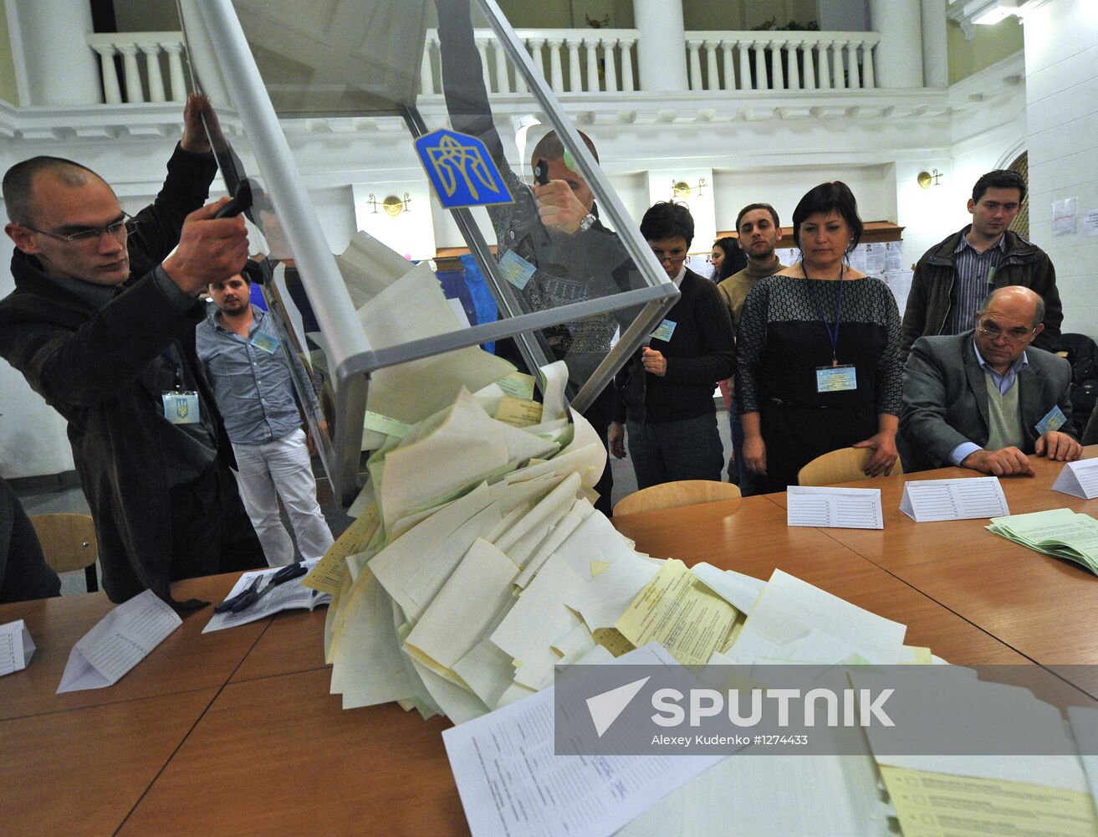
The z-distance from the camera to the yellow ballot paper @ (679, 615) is 100.4 cm.
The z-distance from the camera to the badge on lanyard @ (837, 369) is 191.0 cm.
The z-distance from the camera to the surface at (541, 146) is 96.4 cm.
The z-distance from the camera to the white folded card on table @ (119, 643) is 114.4 cm.
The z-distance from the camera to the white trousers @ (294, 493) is 283.9 cm.
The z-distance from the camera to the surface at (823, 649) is 92.7 cm.
